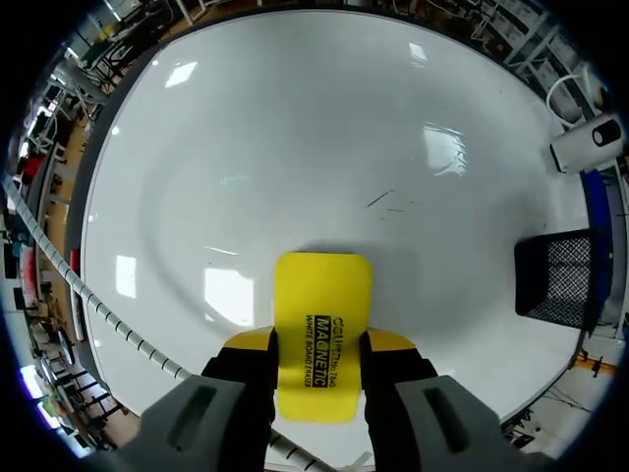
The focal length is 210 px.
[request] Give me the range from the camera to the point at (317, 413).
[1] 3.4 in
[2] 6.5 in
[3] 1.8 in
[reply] 1
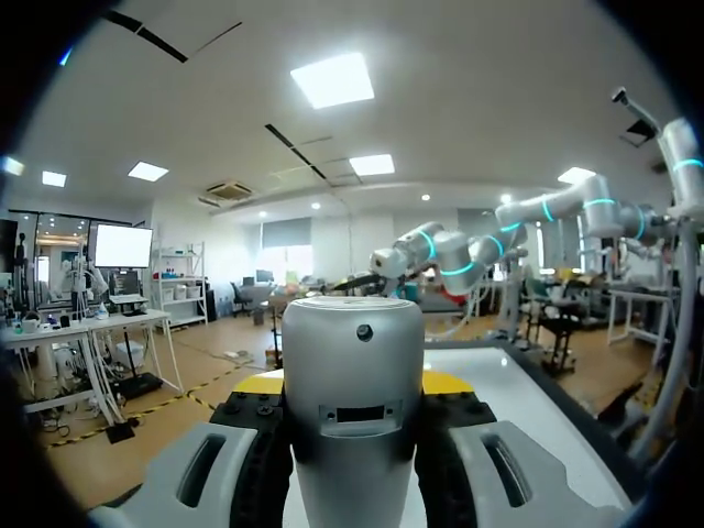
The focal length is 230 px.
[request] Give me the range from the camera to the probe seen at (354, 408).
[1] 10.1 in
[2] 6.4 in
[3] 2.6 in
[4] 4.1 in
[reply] 3
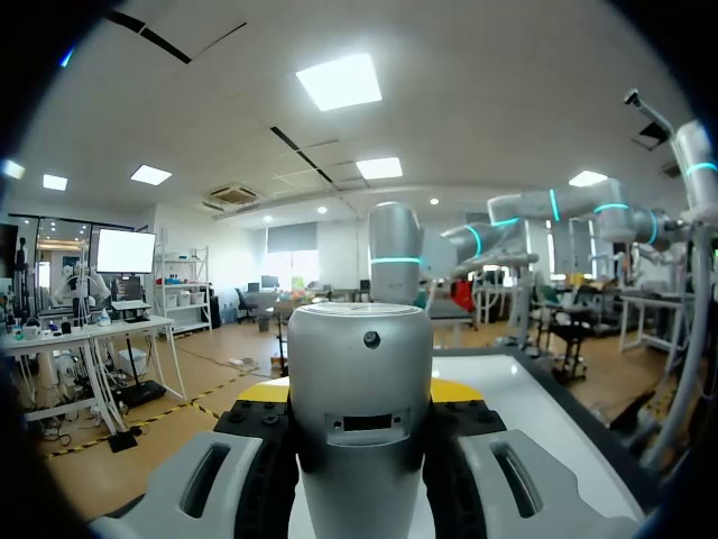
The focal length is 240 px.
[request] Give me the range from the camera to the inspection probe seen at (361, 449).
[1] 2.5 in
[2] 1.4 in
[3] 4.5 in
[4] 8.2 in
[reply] 1
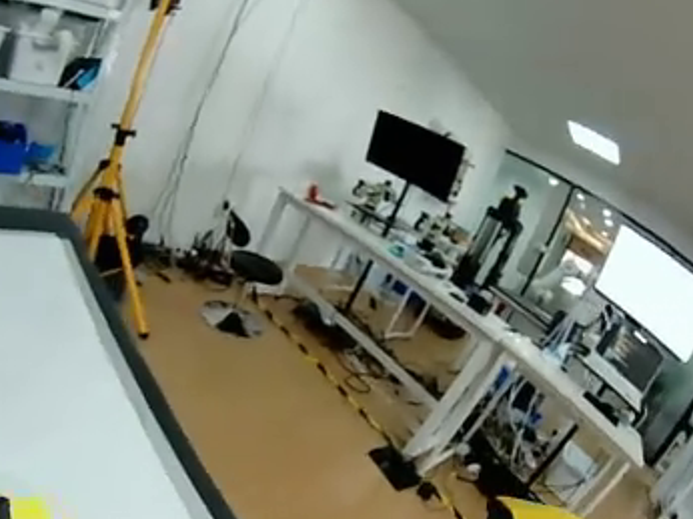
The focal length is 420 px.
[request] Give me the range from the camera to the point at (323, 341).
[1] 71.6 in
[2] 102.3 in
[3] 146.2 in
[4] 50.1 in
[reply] 2
